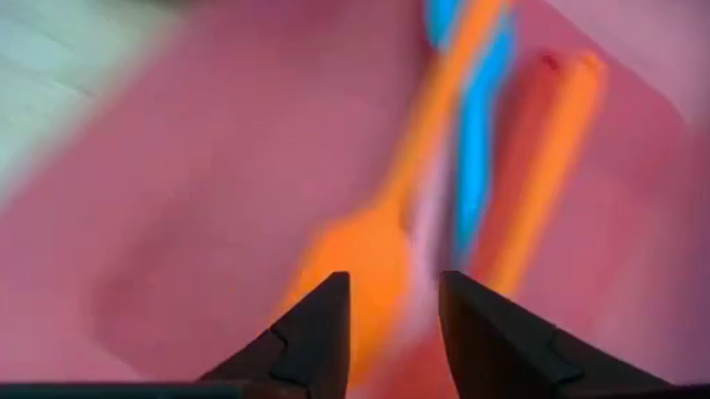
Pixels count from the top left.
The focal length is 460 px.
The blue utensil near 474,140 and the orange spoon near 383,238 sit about 0.056 metres from each other.
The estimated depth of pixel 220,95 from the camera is 0.189 metres.
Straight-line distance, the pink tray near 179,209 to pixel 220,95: 0.051 metres.
